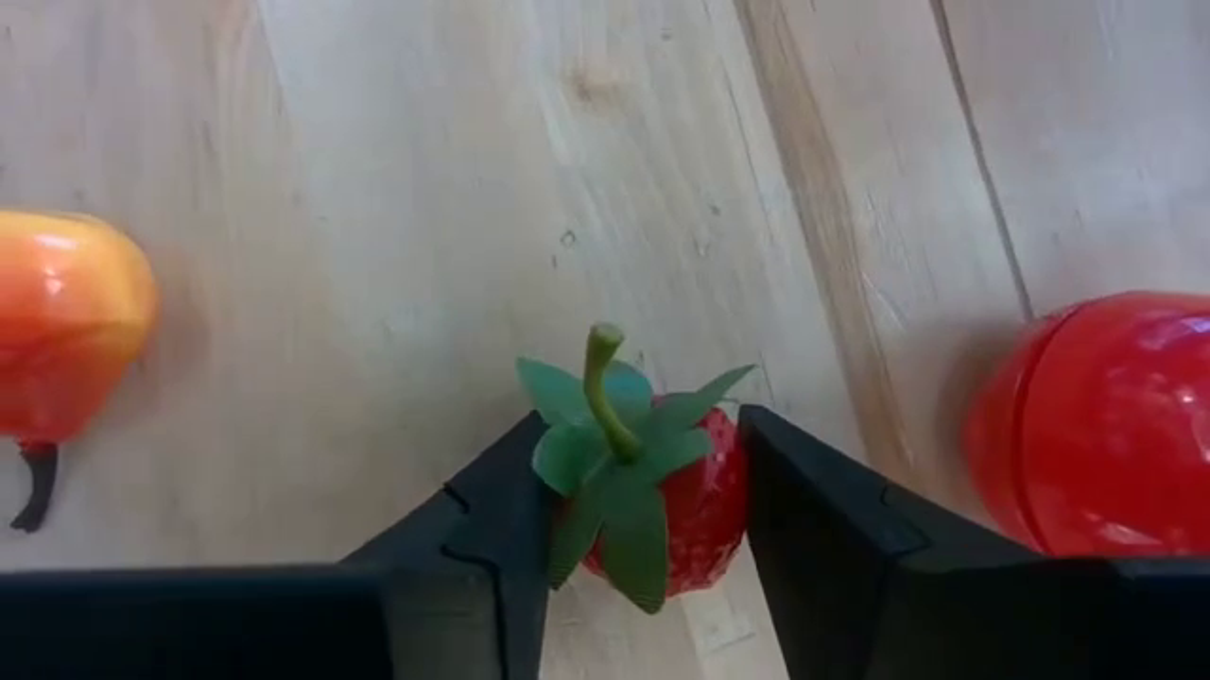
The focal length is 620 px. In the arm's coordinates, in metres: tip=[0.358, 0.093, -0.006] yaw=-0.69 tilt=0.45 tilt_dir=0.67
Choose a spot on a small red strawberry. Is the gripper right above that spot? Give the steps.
Small red strawberry: at (639, 456)
Spot straight below the gripper: (661, 441)
Offset right in the picture ≈ -0.007 m
Offset up in the picture ≈ -0.001 m
Picture right, in the arm's axes = (cos(yaw), sin(yaw)) = (cos(-0.69), sin(-0.69)) = (0.771, -0.637)
Picture up, in the arm's axes = (-sin(yaw), cos(yaw)) = (0.637, 0.771)
Move = offset right × picture right + offset up × picture up = -0.007 × (0.771, -0.637) + (-0.001) × (0.637, 0.771) = (-0.006, 0.004) m
New position = tip + move = (0.358, 0.093) + (-0.006, 0.004) = (0.352, 0.097) m
Distance to move = √((-0.006)² + 0.004²) = 0.007 m
Lined up (within 0.02 m)? 0.007 < 0.02, so yes
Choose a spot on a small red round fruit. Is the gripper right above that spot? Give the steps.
Small red round fruit: at (1086, 435)
Spot straight below the gripper: (661, 441)
Offset right in the picture ≈ 0.062 m
Offset up in the picture ≈ 0.002 m
Picture right, in the arm's axes = (cos(yaw), sin(yaw)) = (cos(-0.69), sin(-0.69)) = (0.771, -0.637)
Picture up, in the arm's axes = (-sin(yaw), cos(yaw)) = (0.637, 0.771)
Move = offset right × picture right + offset up × picture up = 0.062 × (0.771, -0.637) + 0.002 × (0.637, 0.771) = (0.049, -0.038) m
New position = tip + move = (0.358, 0.093) + (0.049, -0.038) = (0.407, 0.055) m
Distance to move = √(0.049² + (-0.038)²) = 0.062 m
Lined up (within 0.02 m)? 0.062 ≥ 0.02, so no
